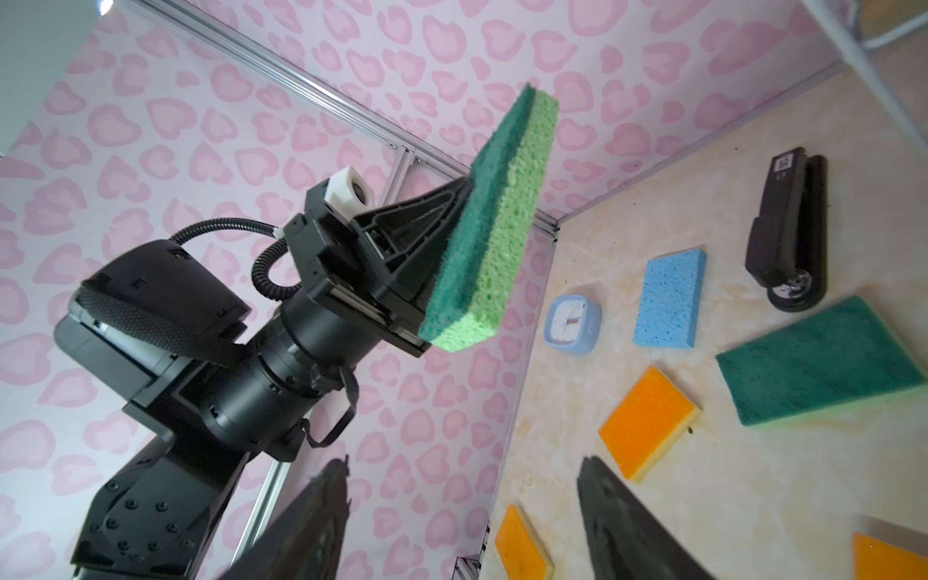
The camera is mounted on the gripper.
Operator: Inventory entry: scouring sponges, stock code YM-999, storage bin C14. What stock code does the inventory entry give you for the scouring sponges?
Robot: YM-999
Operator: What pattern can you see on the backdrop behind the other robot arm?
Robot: It has pink hearts scattered over a paler pink background.
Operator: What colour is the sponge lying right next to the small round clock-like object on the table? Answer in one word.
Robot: Blue
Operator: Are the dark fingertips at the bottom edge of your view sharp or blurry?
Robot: They look blurry and out of focus.
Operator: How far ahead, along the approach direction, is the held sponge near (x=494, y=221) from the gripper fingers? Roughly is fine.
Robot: 7 centimetres
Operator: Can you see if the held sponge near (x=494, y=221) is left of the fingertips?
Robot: No
